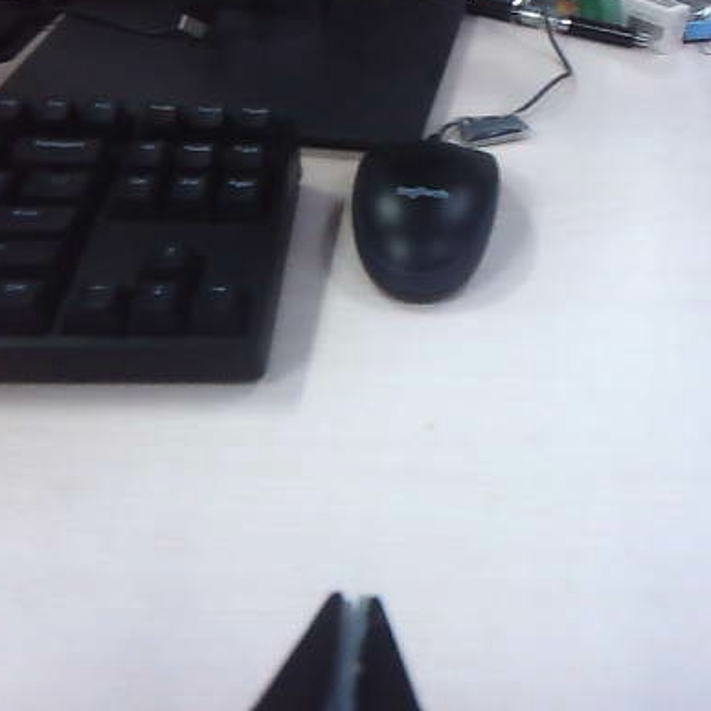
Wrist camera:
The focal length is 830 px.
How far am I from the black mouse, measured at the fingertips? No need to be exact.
24 cm.
